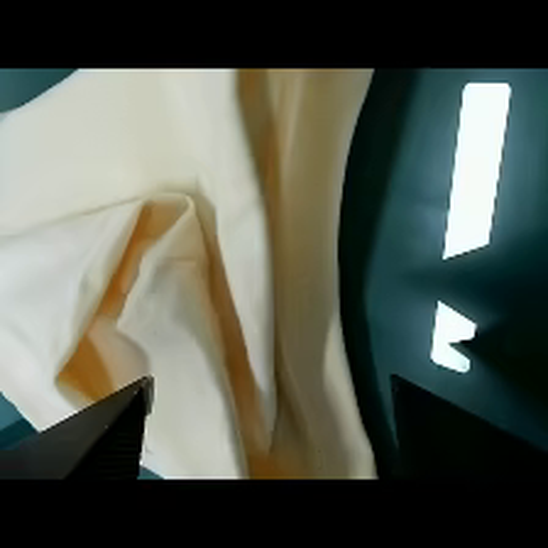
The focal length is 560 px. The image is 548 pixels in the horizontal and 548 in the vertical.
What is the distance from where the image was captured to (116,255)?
21.3 centimetres

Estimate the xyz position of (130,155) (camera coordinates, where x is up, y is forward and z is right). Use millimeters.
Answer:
(63, 235, -45)

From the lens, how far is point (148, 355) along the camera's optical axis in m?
0.216

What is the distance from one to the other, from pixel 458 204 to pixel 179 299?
0.097 meters

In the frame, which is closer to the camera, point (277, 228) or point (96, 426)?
point (96, 426)

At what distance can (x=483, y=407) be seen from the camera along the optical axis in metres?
0.184

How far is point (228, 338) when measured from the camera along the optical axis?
8.15 inches

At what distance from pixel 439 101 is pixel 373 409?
112mm

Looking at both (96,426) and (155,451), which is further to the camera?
(155,451)

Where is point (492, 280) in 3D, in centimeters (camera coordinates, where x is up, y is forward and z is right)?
(0.7, 16.9, 7.7)

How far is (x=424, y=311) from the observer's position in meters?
0.188

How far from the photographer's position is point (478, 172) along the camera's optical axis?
163mm

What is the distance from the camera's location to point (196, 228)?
0.211 meters

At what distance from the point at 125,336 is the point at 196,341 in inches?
1.34

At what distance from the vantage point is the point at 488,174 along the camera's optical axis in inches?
6.35

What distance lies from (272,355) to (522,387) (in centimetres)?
8.1

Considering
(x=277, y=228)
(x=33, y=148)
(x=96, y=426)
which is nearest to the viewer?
(x=96, y=426)

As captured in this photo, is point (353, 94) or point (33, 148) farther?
point (33, 148)

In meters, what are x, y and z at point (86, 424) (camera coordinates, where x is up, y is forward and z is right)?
(-0.028, 0.132, -0.036)

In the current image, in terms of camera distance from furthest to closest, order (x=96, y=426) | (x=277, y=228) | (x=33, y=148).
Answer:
(x=33, y=148), (x=277, y=228), (x=96, y=426)

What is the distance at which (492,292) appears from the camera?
170 millimetres

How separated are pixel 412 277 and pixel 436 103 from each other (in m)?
0.055
